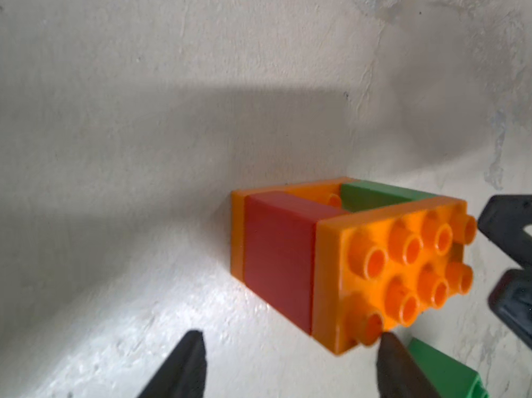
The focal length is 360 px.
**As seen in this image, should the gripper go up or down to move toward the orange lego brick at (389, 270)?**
up

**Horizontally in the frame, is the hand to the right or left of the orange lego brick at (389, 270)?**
left

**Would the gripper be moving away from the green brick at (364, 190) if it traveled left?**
yes

